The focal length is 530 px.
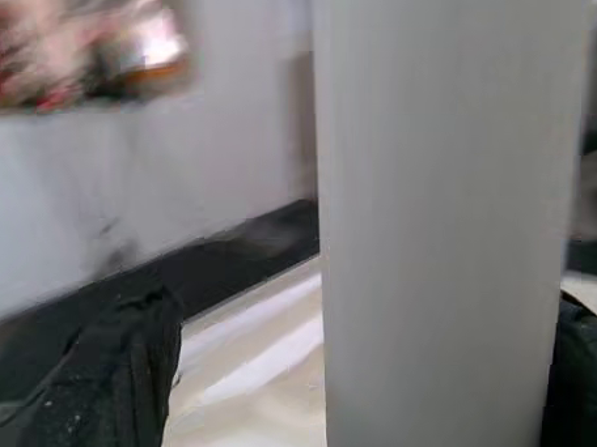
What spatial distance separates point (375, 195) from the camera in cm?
6.3

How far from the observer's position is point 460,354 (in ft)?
0.210

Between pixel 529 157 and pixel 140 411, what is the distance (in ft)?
0.202

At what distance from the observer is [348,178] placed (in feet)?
0.213

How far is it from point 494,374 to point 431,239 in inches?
0.76

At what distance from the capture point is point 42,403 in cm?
6.4

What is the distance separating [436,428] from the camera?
67 mm

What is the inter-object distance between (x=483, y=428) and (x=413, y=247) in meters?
0.026

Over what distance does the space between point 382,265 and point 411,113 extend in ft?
0.060

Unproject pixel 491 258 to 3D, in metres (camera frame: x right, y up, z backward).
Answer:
(0.022, -0.004, -0.061)

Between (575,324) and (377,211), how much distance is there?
0.125 feet

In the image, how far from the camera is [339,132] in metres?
0.065

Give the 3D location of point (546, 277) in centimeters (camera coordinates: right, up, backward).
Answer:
(3.0, -0.7, -6.4)

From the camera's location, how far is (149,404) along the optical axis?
0.258 feet

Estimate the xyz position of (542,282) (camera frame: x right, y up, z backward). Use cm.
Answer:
(3.0, -0.7, -6.4)

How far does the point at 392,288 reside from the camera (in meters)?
0.064

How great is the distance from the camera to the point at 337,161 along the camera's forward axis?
6.6 cm

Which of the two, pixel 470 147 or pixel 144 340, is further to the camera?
pixel 144 340

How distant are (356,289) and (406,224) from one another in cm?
1.1
